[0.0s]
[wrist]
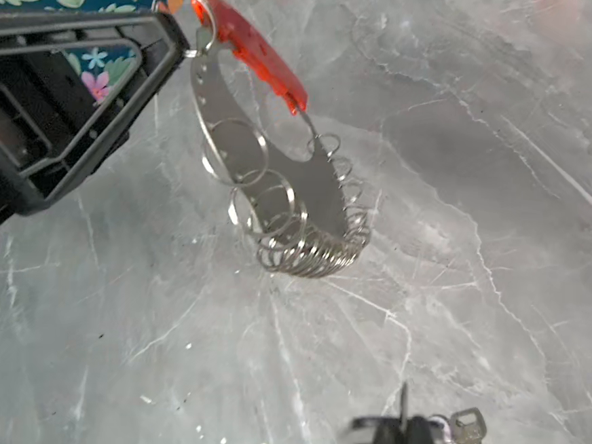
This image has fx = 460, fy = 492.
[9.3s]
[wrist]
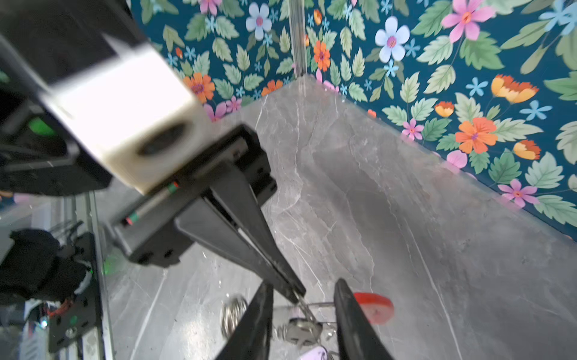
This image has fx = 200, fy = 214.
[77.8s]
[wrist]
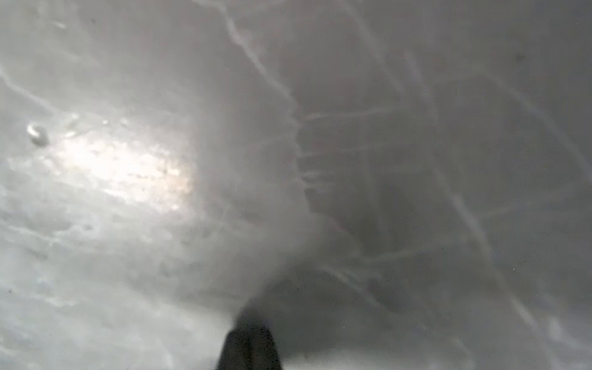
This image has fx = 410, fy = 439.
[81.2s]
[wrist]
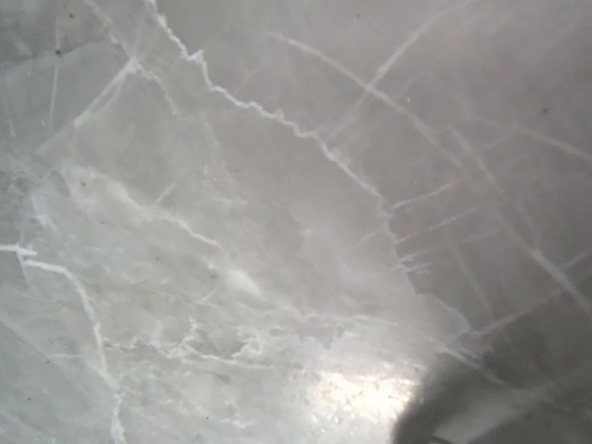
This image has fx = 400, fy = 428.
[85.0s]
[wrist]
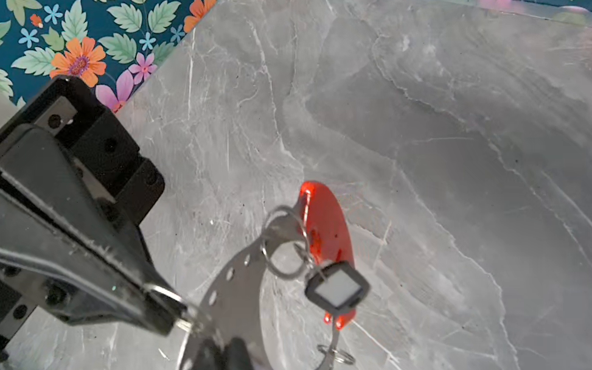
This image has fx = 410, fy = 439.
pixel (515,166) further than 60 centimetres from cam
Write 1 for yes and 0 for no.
0

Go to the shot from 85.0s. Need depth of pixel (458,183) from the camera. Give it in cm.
44.2 centimetres.

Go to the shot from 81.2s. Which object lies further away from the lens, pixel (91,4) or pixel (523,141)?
Pixel (91,4).

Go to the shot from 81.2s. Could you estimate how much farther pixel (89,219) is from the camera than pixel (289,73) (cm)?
4.3 centimetres.

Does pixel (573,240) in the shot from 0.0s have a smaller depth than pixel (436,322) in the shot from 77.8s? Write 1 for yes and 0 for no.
0

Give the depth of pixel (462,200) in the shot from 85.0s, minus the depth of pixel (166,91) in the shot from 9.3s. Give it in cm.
37.3 centimetres.

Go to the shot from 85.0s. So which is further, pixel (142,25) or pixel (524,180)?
Pixel (142,25).

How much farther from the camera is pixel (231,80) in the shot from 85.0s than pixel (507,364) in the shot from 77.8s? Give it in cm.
51.0 centimetres.

